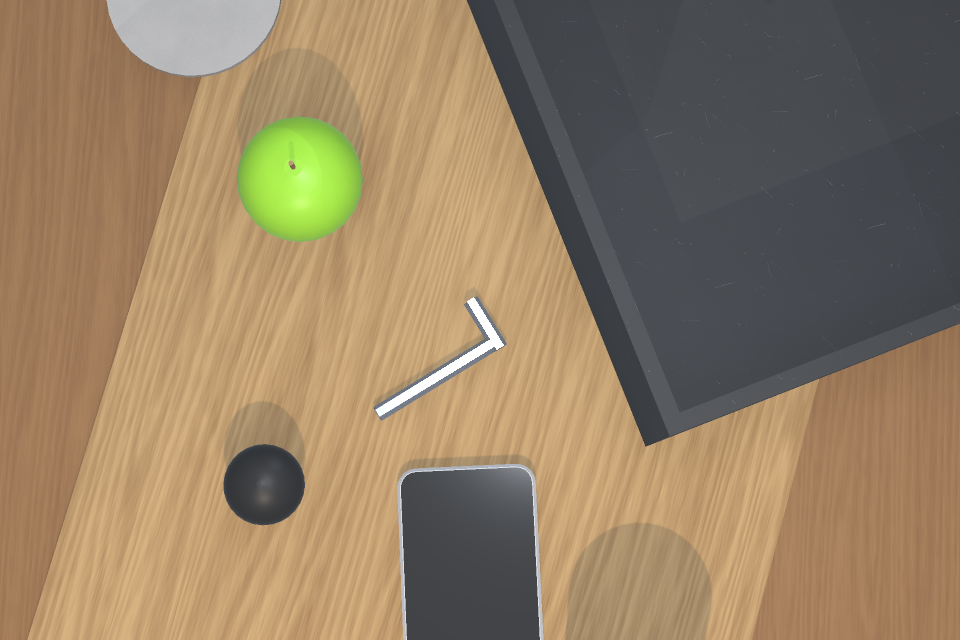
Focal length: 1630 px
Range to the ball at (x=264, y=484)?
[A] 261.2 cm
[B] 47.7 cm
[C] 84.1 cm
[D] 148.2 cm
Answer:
C
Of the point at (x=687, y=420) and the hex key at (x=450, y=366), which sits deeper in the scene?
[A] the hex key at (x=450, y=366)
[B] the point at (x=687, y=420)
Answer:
A
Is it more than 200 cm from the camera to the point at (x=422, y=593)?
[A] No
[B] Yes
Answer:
A
